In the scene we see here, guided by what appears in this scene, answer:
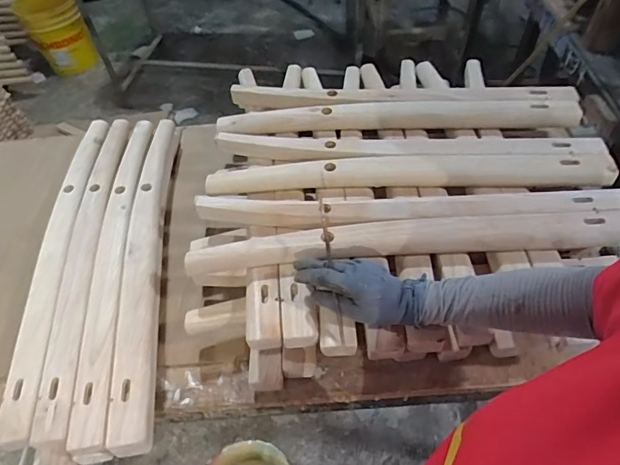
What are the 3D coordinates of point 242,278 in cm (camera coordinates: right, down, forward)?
(-9.9, 6.8, 65.4)

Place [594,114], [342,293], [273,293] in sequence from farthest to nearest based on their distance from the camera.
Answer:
[594,114]
[273,293]
[342,293]

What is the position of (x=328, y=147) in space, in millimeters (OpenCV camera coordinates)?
(30, -137, 715)

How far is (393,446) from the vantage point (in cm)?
131.1

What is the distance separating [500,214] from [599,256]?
0.165 meters

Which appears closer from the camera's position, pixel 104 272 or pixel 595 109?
pixel 104 272

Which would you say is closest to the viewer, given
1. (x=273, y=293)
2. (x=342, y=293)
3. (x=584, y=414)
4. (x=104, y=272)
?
(x=584, y=414)

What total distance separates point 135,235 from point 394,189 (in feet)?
1.362

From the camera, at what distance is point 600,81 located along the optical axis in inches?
38.83

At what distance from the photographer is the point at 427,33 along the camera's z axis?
2528 mm

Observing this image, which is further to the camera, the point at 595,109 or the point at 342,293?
the point at 595,109

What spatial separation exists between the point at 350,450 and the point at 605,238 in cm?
99.8

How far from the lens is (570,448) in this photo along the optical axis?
244 mm

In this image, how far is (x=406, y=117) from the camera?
774 mm

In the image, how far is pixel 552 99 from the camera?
754mm

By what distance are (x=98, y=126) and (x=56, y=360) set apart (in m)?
0.498

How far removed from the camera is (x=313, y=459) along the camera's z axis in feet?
4.245

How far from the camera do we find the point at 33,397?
557 mm

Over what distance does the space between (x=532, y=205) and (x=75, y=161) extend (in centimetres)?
78.7

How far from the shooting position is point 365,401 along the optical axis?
2.029ft

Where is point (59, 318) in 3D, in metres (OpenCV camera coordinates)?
(-0.350, 0.120, 0.623)

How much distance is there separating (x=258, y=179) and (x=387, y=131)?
248 millimetres

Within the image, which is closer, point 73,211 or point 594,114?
point 73,211
